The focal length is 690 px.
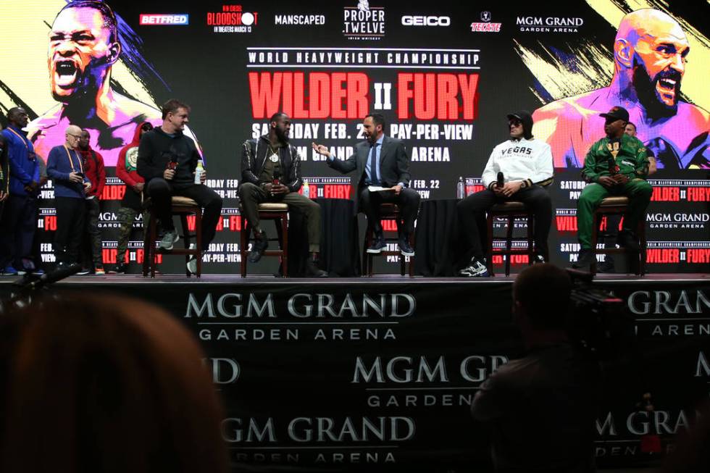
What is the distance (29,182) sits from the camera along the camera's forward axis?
6199 millimetres

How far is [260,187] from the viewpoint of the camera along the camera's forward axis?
522cm

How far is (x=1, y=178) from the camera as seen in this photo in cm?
599

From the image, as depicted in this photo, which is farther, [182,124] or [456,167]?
[456,167]

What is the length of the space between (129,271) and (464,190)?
3.49 metres

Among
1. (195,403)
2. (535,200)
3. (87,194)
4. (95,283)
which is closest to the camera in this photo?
(195,403)

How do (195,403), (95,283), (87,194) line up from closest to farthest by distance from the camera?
(195,403)
(95,283)
(87,194)

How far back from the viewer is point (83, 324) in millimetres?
491

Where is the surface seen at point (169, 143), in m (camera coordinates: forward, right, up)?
(5.11, -1.37, 0.68)

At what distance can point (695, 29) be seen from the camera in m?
7.52

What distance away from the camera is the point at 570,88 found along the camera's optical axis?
293 inches

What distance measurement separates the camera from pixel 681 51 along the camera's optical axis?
7.54 m

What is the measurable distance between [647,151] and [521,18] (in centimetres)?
195

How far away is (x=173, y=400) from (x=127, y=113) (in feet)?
23.9

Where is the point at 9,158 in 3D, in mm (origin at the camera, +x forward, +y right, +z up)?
(6137, -3058, 685)

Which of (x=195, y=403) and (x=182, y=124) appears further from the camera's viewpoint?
(x=182, y=124)

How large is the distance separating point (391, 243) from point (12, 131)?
3.76 meters

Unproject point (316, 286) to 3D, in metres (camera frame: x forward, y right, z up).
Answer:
(3.72, -0.21, -0.27)

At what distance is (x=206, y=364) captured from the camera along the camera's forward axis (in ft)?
1.88

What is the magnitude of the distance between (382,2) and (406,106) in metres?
1.13

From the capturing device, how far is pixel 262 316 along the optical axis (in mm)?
3738

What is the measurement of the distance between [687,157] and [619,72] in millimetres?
1163
